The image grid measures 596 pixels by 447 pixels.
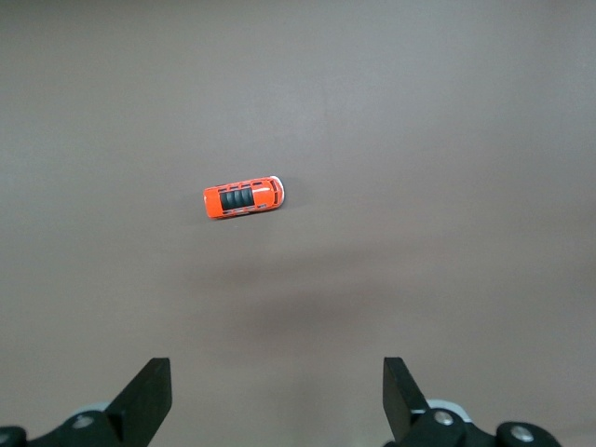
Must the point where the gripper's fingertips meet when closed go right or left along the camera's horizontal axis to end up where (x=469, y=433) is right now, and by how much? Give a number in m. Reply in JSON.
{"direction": "right", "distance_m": 0.057}

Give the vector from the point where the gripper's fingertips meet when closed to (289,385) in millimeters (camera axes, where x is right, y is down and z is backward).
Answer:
(-11, 222, -485)

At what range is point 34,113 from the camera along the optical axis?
1.927 feet

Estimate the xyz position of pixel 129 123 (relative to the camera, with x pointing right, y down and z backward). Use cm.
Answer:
(-28.0, -17.1, -58.7)

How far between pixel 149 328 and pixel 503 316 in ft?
2.04

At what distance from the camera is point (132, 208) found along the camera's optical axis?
0.61m

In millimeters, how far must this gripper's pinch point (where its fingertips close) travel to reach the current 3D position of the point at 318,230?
449

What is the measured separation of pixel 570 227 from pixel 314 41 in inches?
20.57

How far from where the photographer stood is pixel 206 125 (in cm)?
58.6

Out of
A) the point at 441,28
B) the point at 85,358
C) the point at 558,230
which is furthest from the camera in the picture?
the point at 85,358

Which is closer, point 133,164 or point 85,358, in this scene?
point 133,164

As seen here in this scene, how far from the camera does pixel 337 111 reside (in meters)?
0.58

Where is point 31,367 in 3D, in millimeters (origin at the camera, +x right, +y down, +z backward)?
(-492, 255, -653)

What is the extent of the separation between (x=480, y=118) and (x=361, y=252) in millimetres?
288

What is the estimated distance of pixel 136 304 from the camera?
24.89 inches

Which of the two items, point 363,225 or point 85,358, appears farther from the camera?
point 85,358

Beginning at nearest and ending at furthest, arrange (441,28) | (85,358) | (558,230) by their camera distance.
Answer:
(441,28) → (558,230) → (85,358)

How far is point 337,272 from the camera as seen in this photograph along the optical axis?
0.62 m

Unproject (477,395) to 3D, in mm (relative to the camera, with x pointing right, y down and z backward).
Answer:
(318, 303, -646)

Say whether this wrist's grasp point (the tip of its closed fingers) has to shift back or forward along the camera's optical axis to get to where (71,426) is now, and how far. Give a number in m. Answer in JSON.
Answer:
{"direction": "back", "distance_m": 0.062}

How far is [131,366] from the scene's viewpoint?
649mm

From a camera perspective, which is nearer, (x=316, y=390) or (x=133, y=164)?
(x=133, y=164)

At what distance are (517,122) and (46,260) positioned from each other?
826 millimetres

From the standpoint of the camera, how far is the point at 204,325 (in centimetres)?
63.6

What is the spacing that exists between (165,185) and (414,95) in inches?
17.06

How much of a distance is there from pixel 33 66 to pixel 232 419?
2.262 feet

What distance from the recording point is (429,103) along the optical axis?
575 mm
